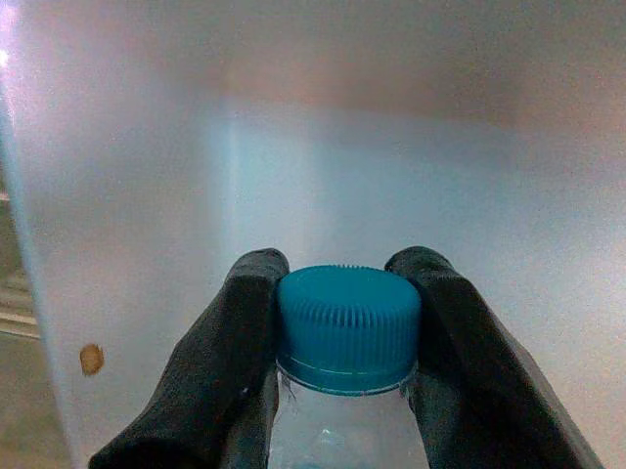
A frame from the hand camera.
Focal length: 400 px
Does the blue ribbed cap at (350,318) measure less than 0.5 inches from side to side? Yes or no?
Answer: no
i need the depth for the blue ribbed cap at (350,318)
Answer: 6.8 centimeters
